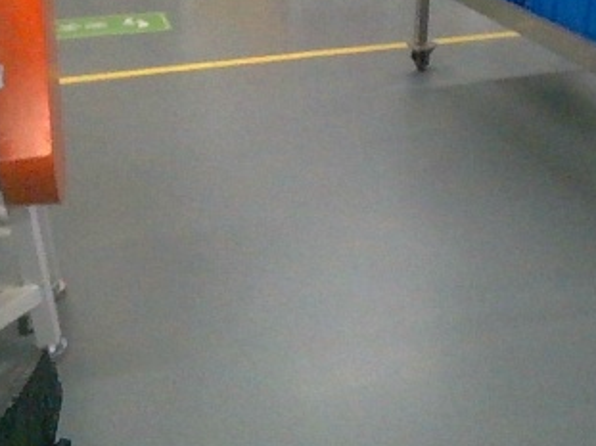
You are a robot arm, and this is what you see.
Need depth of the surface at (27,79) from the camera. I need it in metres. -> The camera is 1.164 m from the surface at (27,79).
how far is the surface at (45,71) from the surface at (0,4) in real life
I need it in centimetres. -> About 11.8 cm.
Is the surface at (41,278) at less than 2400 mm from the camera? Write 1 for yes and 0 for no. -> 1
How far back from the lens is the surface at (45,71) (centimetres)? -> The surface at (45,71) sits about 115.9 cm away.
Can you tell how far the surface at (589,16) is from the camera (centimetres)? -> Maybe 201.2 cm.
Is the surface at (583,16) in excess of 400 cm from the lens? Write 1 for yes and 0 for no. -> 0
